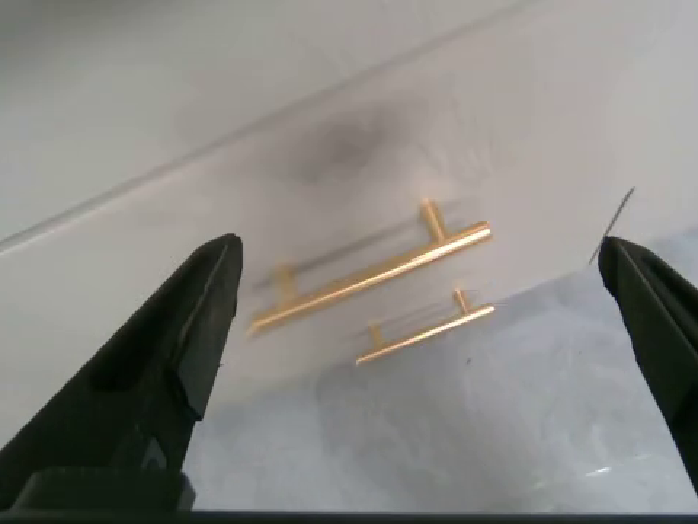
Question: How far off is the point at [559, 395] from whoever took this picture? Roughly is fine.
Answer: Approx. 25 inches

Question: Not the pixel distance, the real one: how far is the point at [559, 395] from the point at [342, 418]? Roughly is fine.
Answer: Approx. 12 inches

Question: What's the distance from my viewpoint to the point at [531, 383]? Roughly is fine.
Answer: Approx. 26 inches

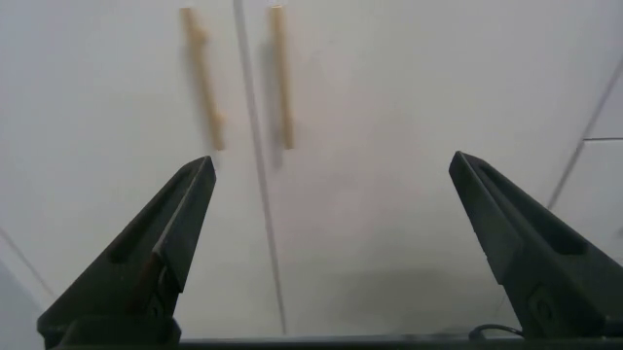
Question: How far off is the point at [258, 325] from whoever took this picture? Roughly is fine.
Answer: Approx. 24 inches

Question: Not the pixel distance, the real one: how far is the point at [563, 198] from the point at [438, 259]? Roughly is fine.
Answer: Approx. 8 inches

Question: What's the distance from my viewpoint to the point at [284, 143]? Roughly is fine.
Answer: Approx. 14 inches

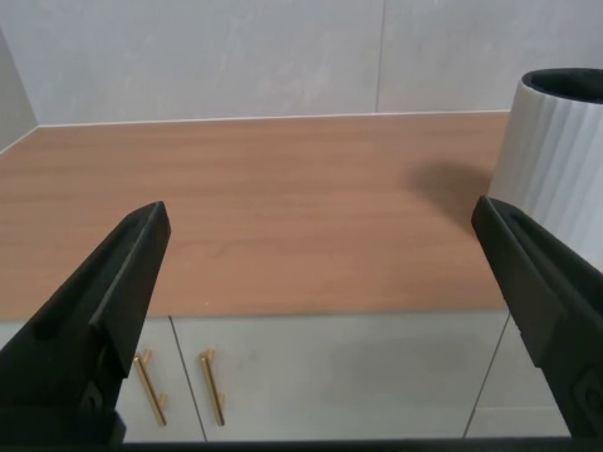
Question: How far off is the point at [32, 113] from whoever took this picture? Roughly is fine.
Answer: Approx. 34 inches

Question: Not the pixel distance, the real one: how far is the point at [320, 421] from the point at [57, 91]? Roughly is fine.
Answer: Approx. 33 inches

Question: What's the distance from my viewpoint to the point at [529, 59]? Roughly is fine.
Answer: Approx. 34 inches

